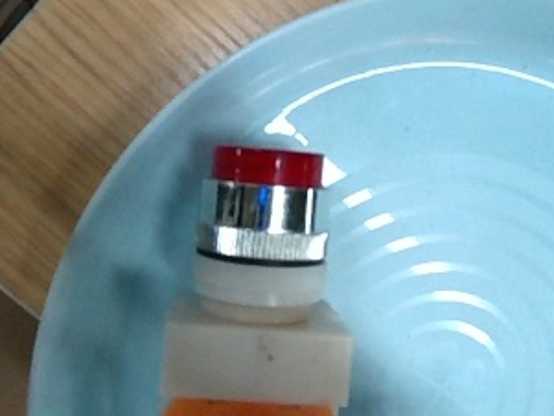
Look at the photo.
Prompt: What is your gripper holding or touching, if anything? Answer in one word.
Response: Nothing

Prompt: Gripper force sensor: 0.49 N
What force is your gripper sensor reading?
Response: 0.49 N

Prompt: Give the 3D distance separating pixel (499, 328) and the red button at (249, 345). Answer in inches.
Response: 2.7 inches

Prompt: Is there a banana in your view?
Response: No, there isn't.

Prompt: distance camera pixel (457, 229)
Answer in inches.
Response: 6.6 inches

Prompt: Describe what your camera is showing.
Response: A push-button switch with a red cap, a shiny metal collar and a white and orange body lies over a light blue round dish on a wood-grain surface.

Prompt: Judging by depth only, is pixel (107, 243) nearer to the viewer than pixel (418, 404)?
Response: yes

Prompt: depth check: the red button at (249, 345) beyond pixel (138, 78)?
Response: no

